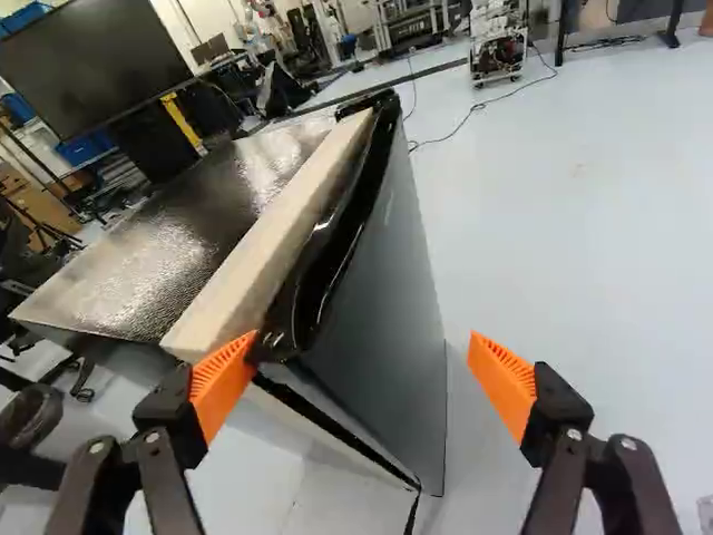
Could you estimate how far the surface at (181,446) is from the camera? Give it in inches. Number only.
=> 4.1
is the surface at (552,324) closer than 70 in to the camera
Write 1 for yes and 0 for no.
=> 1
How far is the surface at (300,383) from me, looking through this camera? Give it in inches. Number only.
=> 6.9
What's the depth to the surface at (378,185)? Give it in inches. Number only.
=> 11.4
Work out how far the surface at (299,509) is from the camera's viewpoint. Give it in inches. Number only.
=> 29.2
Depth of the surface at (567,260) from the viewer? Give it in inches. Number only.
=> 40.8
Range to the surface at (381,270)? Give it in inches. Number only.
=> 11.6
